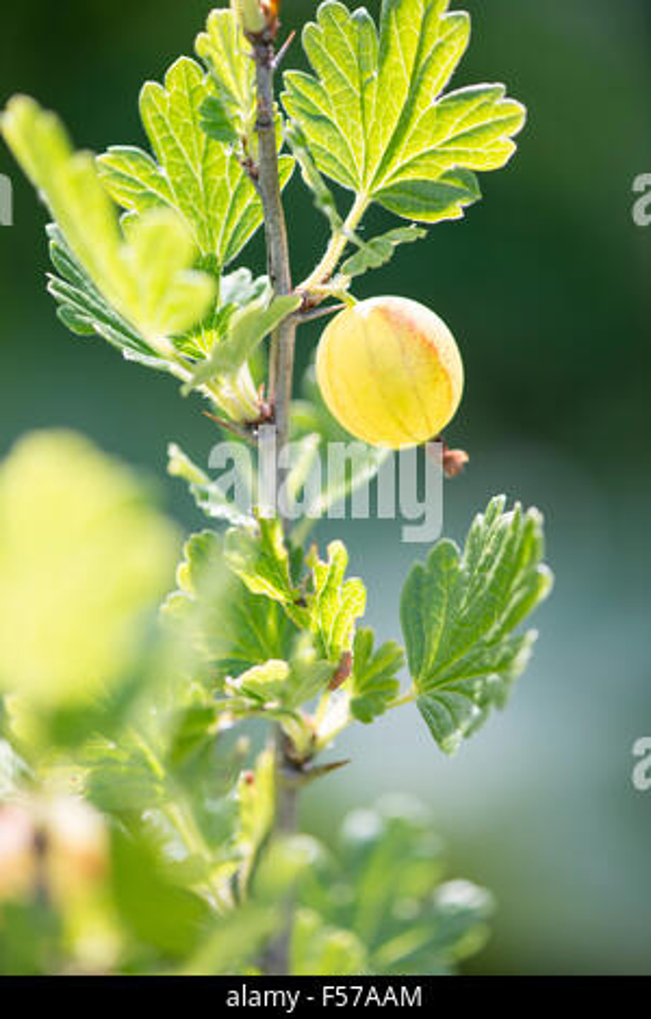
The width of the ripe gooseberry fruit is 17 millimeters.
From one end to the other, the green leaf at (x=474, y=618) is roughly 29 millimeters.
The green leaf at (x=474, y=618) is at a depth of 184 millimeters.
